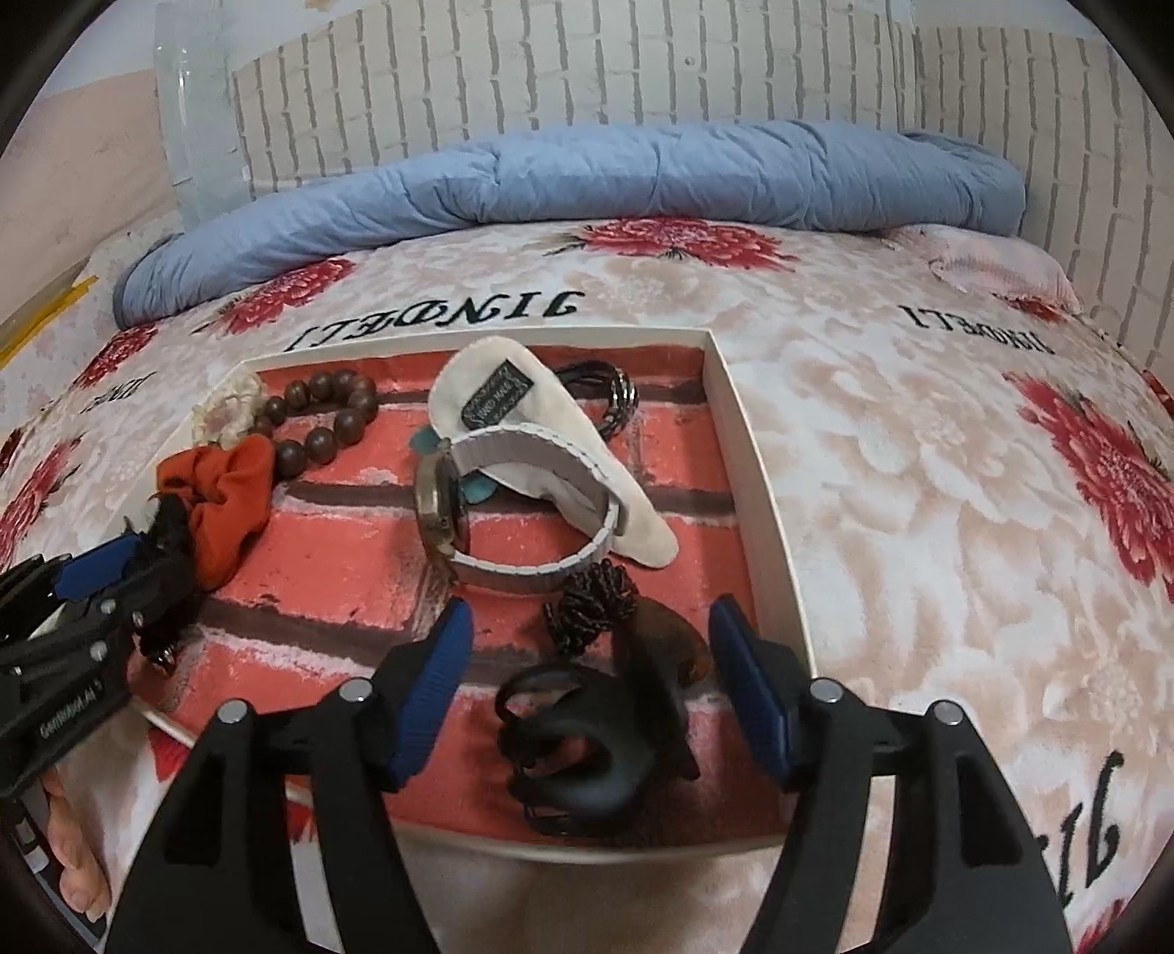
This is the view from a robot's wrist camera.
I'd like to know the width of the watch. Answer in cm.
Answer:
6.7
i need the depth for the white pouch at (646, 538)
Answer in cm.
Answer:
16.4
